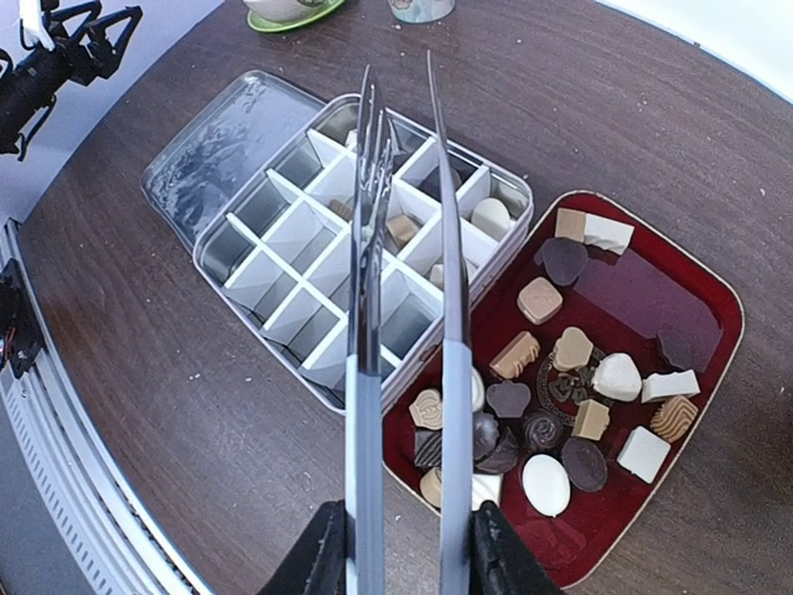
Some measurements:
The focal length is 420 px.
[request] Would moving the gripper 110 millimetres in its pointing direction leave it still before the dark red tray at (711,361)? Format: JSON
[reply] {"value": true}
[request] left or right of the jaws: the chocolate at (543,430)
Format: JSON
[reply] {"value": "right"}
[request] Find the left/right offset of the dark red tray at (711,361) relative to the tips of the gripper. I need it in millimetres. Format: JSON Count right as positive.
[reply] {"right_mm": 214}
[request] Would a 200 millimetres advance of the TCP along its approach vector fall short of the chocolate at (543,430)? Format: JSON
[reply] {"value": false}
